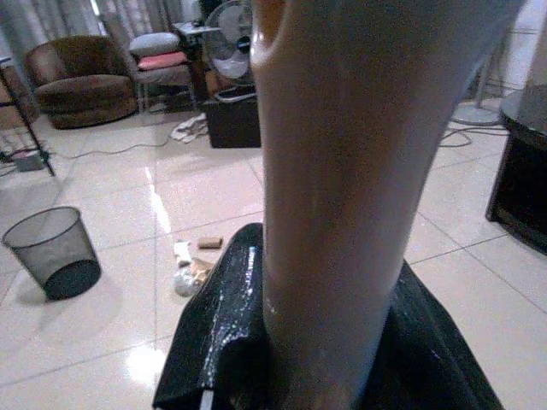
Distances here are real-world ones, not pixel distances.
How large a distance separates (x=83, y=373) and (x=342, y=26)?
1.106 m

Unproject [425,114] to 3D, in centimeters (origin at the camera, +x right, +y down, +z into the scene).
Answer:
(2.7, -1.6, 6.2)

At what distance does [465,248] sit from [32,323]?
141.7 cm

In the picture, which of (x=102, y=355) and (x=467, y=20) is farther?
(x=102, y=355)

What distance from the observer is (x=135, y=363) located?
924 mm

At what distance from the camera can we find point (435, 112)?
63 mm

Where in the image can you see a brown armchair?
(80, 79)

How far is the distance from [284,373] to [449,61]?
60mm

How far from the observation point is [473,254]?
1148 mm

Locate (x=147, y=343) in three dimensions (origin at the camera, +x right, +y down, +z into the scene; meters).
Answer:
(-0.357, 0.389, 0.970)

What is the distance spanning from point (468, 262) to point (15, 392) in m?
1.340

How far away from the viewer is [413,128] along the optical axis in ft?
0.206

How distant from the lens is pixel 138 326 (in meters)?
1.020

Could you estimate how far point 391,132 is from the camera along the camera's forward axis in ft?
0.203

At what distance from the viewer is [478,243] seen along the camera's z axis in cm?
119.0

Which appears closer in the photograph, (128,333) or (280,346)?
(280,346)

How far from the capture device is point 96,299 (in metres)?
1.129
